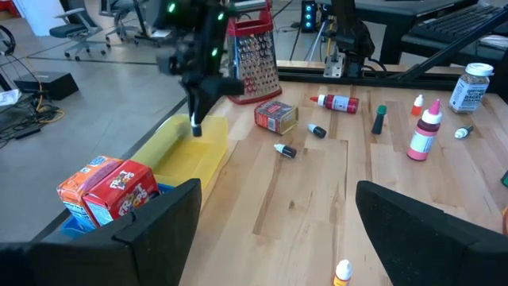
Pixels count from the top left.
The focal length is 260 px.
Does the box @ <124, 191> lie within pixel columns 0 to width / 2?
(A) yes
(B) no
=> A
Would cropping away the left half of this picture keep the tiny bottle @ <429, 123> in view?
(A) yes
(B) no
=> A
